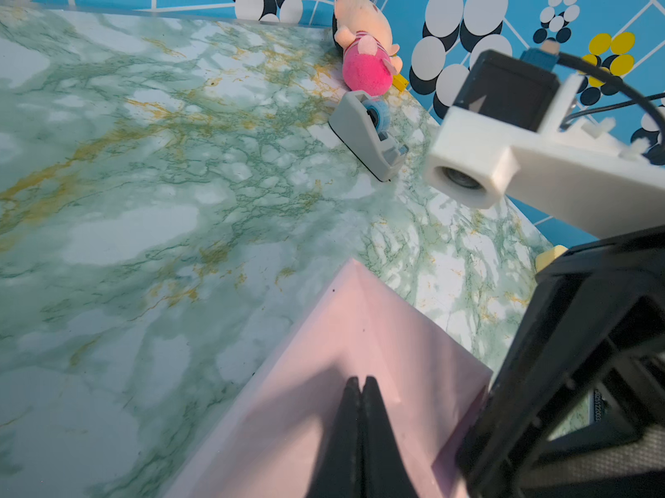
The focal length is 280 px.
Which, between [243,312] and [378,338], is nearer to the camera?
[378,338]

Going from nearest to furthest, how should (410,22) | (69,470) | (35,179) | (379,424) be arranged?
(379,424)
(69,470)
(35,179)
(410,22)

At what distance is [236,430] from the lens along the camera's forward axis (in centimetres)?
8.2

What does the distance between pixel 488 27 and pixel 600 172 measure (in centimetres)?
57.6

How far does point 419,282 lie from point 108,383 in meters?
0.271

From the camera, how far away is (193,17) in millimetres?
374

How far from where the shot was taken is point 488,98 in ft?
0.304

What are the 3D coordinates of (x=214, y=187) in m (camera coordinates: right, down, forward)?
(-0.108, -0.055, 0.268)

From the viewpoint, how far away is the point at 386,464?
0.062m

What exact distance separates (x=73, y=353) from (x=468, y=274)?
0.379 m

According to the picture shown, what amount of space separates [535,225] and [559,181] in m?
0.589

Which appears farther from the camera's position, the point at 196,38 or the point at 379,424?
the point at 196,38

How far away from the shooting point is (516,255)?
439 mm

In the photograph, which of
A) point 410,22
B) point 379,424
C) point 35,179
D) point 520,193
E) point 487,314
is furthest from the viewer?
point 410,22

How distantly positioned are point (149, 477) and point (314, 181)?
0.257 meters

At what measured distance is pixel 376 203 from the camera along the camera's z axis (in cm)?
35.2

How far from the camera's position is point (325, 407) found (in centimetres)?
9.3

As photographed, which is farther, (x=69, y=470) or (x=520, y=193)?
(x=69, y=470)

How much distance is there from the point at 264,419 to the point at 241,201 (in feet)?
0.717

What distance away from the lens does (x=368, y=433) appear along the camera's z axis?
0.229 feet

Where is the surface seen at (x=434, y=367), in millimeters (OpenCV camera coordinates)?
(42, 44, 111)

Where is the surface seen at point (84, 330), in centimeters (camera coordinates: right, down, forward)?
(-14.7, 4.5, 18.7)

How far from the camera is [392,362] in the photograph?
107 millimetres
